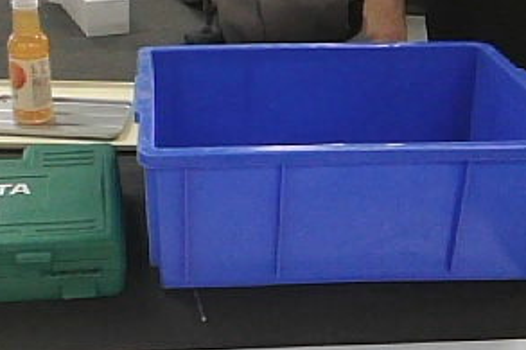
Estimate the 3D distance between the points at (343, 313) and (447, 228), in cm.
14.3
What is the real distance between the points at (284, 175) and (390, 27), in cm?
52.8
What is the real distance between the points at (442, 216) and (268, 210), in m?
0.187
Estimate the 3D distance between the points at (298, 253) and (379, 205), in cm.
10.1
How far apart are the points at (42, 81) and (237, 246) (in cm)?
53.0
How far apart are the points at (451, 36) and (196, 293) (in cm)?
70.9
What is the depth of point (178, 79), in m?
1.195
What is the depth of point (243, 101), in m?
1.213
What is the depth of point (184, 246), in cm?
94.2
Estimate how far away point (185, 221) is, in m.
0.930
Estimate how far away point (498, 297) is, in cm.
98.6
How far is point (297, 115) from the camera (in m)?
1.231
